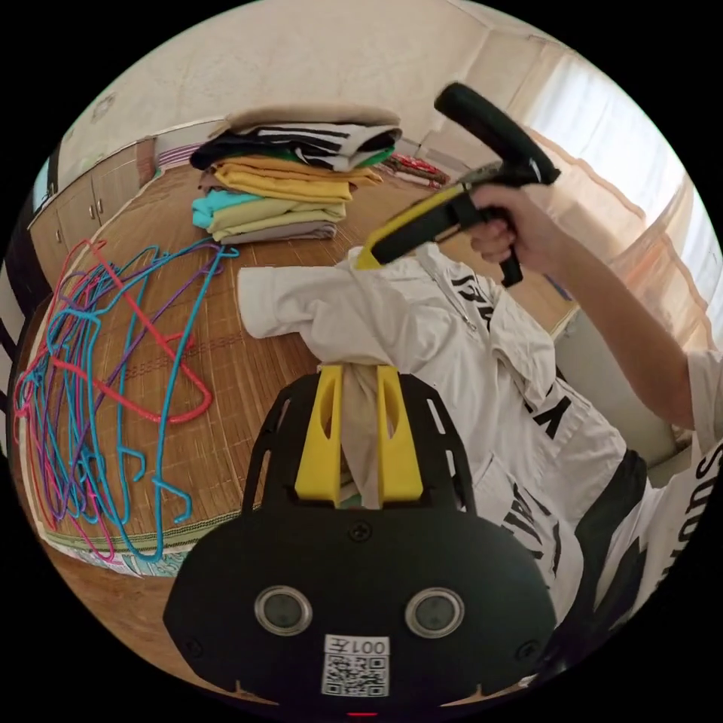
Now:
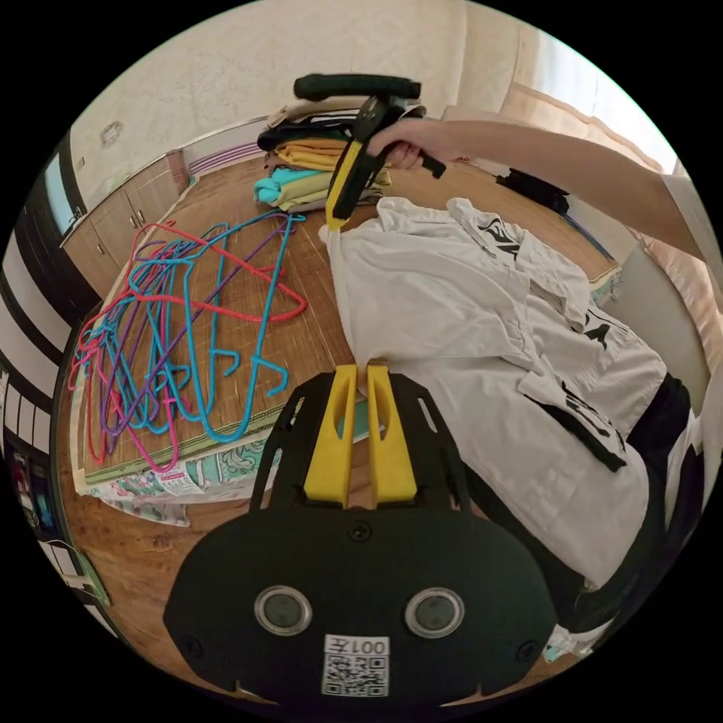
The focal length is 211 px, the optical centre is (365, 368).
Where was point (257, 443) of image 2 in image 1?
[177, 555]
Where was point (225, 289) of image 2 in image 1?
[133, 356]
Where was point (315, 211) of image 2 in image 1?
[251, 244]
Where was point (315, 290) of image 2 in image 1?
[224, 375]
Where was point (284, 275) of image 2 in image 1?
[193, 345]
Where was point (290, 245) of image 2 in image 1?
[210, 294]
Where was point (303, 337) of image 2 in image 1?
[206, 446]
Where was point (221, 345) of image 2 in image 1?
[128, 439]
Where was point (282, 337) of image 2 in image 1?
[185, 442]
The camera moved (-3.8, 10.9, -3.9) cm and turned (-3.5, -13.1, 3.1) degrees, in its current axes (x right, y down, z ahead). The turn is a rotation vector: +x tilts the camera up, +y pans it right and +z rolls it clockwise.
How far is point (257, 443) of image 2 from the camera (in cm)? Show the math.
Match in image 1: (177, 555)
Lens distortion: too large to triangulate
Depth by eye ≈ 18.8 cm
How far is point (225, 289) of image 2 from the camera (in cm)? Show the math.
Match in image 1: (133, 356)
Lens distortion: too large to triangulate
Depth by eye ≈ 27.8 cm
